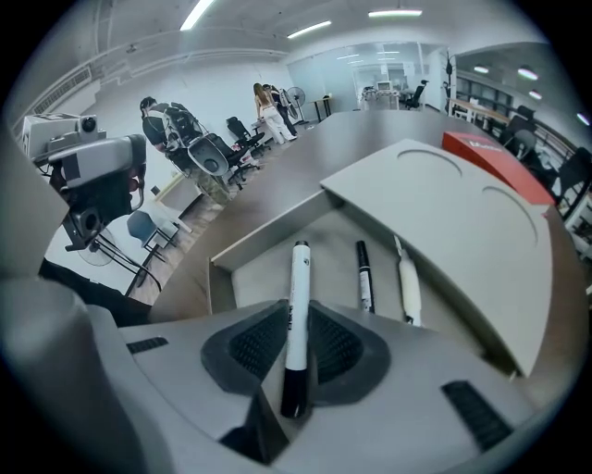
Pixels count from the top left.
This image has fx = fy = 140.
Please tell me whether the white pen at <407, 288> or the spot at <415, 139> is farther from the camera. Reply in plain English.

Of the pair the white pen at <407, 288> and the spot at <415, 139>, the one farther out is the spot at <415, 139>.

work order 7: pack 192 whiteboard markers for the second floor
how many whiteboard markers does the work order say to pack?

it says to pack 192 whiteboard markers.

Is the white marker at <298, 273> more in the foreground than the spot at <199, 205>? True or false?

True

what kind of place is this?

it looks like an office or lab space with desks, office chairs and a few people in the background.

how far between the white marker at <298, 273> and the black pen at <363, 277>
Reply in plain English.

Measured point to point, the white marker at <298, 273> and the black pen at <363, 277> are 57mm apart.

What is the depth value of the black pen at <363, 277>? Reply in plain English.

The black pen at <363, 277> sits 105mm from the camera.

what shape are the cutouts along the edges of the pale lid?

they're curved, like shallow half-circles.

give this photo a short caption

gripper holding a marker over an open box

